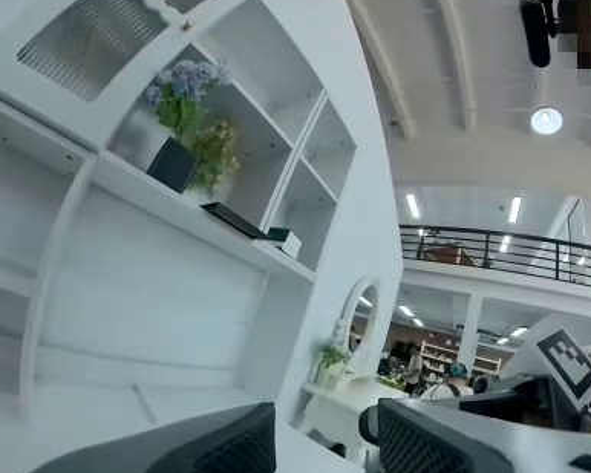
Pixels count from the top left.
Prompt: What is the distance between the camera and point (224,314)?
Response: 828 mm

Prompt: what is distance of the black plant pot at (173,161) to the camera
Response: 516 mm

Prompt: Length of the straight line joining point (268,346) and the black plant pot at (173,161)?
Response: 681 mm

